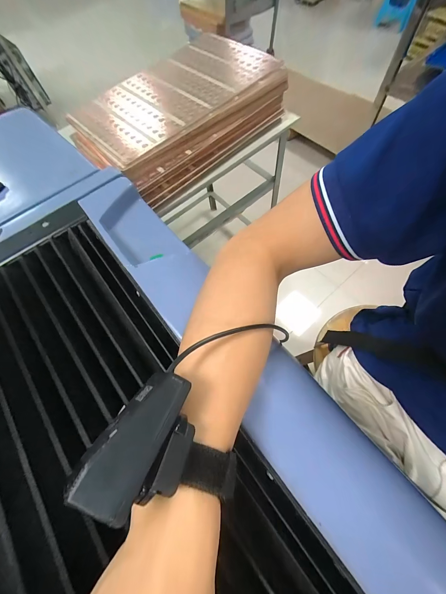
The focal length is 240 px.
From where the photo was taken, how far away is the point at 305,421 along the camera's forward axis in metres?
0.225

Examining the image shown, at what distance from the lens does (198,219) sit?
1467 millimetres

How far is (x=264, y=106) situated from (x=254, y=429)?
76.1 centimetres

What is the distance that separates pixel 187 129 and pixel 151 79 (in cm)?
23.8

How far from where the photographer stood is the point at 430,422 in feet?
1.068

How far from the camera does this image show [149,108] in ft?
1.945

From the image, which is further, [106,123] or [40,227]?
[106,123]

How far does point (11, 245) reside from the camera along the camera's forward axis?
12.12 inches

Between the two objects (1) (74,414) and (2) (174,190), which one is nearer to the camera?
(1) (74,414)

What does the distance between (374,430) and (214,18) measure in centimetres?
234.6

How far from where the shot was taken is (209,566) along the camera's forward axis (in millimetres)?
123

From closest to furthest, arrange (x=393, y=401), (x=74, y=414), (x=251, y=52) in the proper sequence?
(x=74, y=414) → (x=393, y=401) → (x=251, y=52)

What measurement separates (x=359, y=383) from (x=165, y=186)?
582 millimetres

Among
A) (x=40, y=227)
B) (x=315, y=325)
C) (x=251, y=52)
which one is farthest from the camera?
(x=315, y=325)

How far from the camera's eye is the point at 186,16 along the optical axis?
5.637 ft

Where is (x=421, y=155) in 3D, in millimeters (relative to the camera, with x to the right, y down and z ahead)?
(148, -106, 180)

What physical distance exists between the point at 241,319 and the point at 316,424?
0.435 ft

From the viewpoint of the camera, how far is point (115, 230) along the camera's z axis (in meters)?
0.321

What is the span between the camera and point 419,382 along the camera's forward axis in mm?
336

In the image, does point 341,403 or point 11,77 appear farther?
point 11,77

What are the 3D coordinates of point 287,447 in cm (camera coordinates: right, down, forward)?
(5.6, 12.9, 20.7)

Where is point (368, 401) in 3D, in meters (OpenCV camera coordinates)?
(0.224, 0.161, 0.371)

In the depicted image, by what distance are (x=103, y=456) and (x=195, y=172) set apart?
2.096ft
